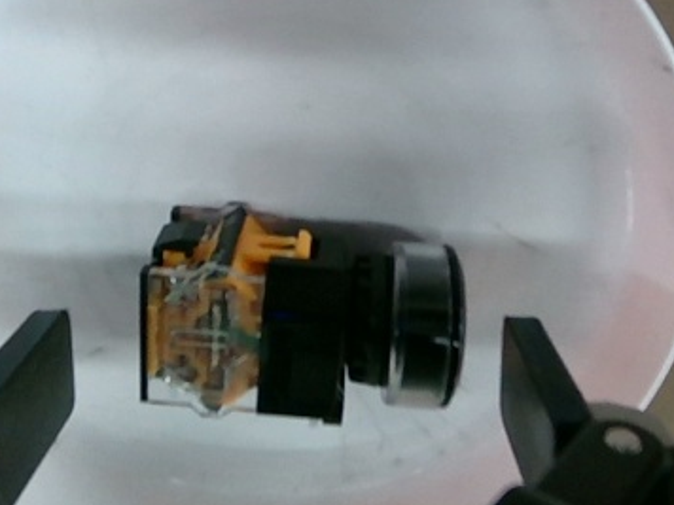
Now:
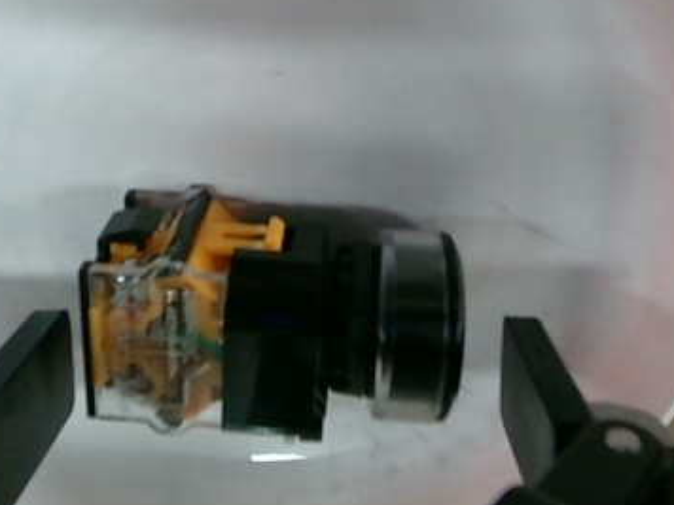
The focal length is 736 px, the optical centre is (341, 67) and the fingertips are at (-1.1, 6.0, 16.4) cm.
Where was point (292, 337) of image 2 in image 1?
[318, 332]
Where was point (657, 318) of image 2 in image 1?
[632, 318]
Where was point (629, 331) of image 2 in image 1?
[608, 329]
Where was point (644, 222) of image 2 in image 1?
[619, 235]
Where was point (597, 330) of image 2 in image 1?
[581, 327]
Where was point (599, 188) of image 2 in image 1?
[578, 207]
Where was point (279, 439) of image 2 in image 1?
[304, 423]
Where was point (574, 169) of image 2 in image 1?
[558, 191]
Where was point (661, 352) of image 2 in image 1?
[636, 348]
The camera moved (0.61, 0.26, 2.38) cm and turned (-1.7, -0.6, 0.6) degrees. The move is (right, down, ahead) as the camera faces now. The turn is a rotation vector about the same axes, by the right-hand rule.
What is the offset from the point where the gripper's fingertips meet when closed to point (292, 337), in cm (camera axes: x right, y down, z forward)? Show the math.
Same point in image 1: (318, 332)
Lens distortion: small
With the camera's turn undone = (318, 332) rotated by (1.7, 0.6, -0.6) degrees = (329, 308)
Parallax in x = 329 - 292 = 37 px
Pixels from centre = 329 - 341 = -12 px
Depth = (focal length × move right - pixels from centre × move ahead) / parallax = (736 × 0.61 - (-12) × 2.38) / 37 = (448.96 - (-28.56)) / 37 = 477.52 / 37 = 12.9 cm
Right of the camera = (x - centre x) × depth / focal length = (292 - 341) × 12.9 / 736 = -0.9 cm
Down from the camera = (y - centre y) × depth / focal length = (337 - 67) × 12.9 / 736 = 4.7 cm
Offset = (right, down, depth) - fingertips = (-0.9, 4.7, 12.9) - (-1.1, 6.0, 16.4) = (0.2, -1.3, -3.5) cm
Is that point where the fingertips would close? maybe
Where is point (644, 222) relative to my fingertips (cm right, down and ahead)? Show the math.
Same point in image 1: (619, 235)
Lens distortion: small
With the camera's turn undone = (619, 235) rotated by (1.7, 0.6, -0.6) degrees = (628, 210)
Parallax in x = 628 - 644 = -16 px
Pixels from centre = 628 - 341 = 287 px
Depth = (focal length × move right - pixels from centre × move ahead) / parallax = (736 × 0.61 - 287 × 2.38) / (-16) = (448.96 - 683.06) / (-16) = -234.1 / (-16) = 14.6 cm
Right of the camera = (x - centre x) × depth / focal length = (644 - 341) × 14.6 / 736 = 6.0 cm
Down from the camera = (y - centre y) × depth / focal length = (222 - 67) × 14.6 / 736 = 3.1 cm
Offset = (right, down, depth) - fingertips = (6.0, 3.1, 14.6) - (-1.1, 6.0, 16.4) = (7.1, -2.9, -1.8) cm
Is that point where the fingertips would close? no
